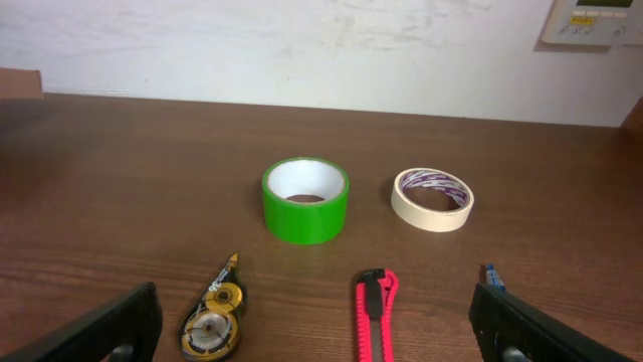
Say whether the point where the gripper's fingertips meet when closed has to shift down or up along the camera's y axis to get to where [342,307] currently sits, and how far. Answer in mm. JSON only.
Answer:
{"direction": "down", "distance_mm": 73}

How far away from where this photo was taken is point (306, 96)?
60.3cm

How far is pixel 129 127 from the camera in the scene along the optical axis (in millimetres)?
522

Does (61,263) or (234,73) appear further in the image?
(234,73)

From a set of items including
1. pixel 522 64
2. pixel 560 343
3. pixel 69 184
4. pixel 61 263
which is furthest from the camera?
pixel 522 64

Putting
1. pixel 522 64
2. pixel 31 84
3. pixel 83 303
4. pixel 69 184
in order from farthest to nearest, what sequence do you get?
pixel 522 64
pixel 31 84
pixel 69 184
pixel 83 303

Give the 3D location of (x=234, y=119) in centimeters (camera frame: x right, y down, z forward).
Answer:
(-14.5, -10.5, 56.4)

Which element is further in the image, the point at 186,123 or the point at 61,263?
the point at 186,123

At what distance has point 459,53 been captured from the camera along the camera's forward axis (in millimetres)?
552

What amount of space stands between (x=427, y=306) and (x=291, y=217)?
0.472 ft

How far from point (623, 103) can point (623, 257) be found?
0.405 meters

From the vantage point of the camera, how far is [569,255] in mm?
336

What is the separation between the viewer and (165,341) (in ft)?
0.805

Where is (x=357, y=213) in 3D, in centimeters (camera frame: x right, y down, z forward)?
(4.4, 3.8, 37.6)

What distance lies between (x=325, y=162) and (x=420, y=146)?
0.215m

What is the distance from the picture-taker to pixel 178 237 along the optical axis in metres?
0.333

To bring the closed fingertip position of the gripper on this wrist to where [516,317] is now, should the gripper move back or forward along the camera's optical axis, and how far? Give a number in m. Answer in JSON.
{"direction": "back", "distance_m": 0.020}

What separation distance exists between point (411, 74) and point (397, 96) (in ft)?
0.142

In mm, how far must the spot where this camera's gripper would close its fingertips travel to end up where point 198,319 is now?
195

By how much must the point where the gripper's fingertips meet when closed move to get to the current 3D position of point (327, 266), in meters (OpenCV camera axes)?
(0.008, 0.048, 0.215)

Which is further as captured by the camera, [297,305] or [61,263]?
[61,263]

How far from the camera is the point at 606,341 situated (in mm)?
261

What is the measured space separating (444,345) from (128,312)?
0.808 feet

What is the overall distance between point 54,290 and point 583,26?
2.488ft

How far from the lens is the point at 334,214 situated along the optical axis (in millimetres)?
322

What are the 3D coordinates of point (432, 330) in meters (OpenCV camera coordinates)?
(0.092, 0.121, 0.262)

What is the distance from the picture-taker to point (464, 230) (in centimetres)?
36.0
